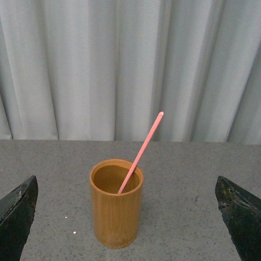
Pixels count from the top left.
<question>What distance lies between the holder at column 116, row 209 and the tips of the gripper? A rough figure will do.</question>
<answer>The Euclidean distance from the gripper fingertips to the holder at column 116, row 209 is 23 centimeters.</answer>
